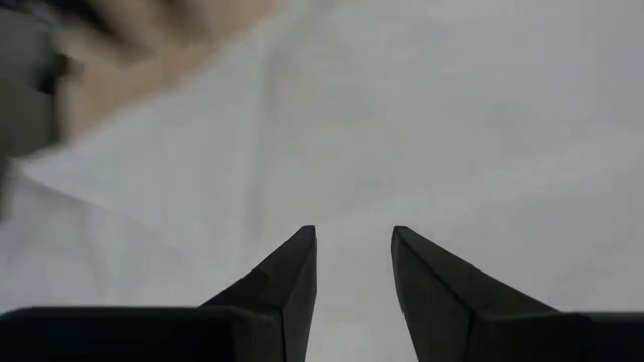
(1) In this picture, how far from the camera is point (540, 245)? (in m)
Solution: 0.256
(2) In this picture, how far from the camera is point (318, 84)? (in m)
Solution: 0.317
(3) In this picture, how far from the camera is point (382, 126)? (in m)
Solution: 0.297
